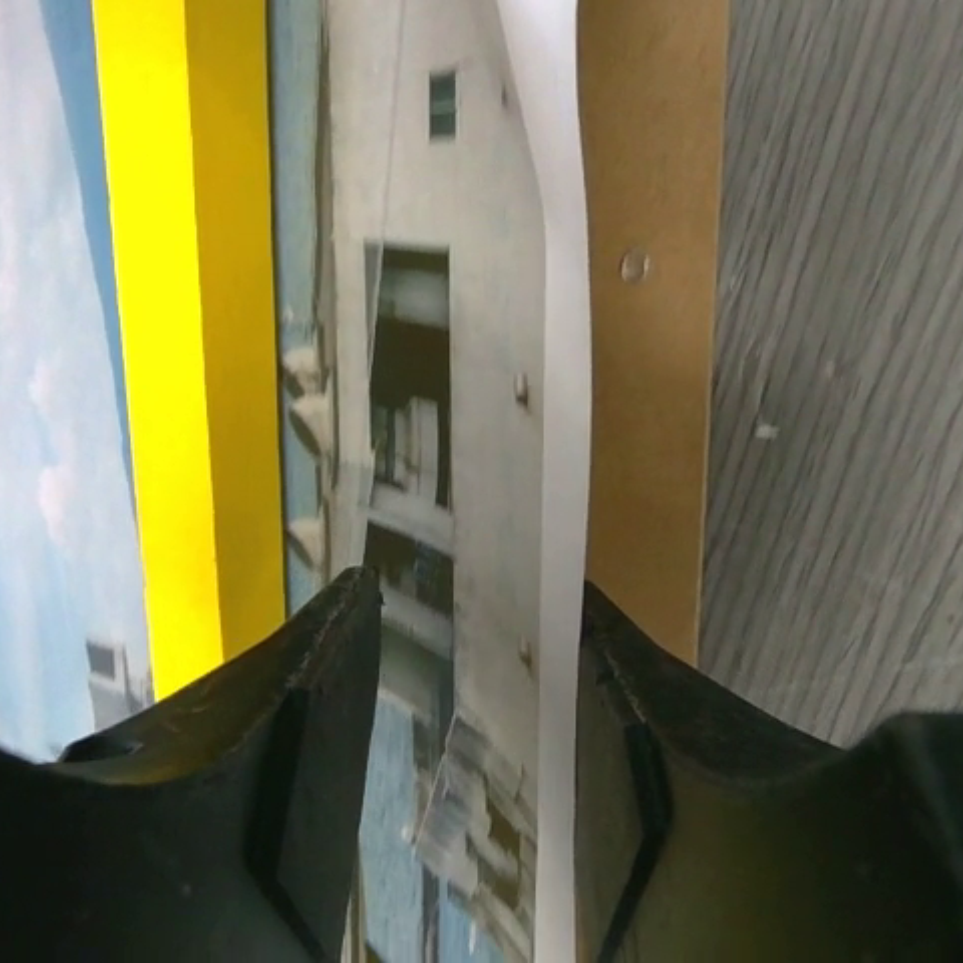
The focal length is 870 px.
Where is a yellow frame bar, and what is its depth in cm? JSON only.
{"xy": [181, 49], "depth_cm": 13.8}
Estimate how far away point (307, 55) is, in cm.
14.8
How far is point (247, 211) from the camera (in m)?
0.154
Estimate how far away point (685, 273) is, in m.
0.135
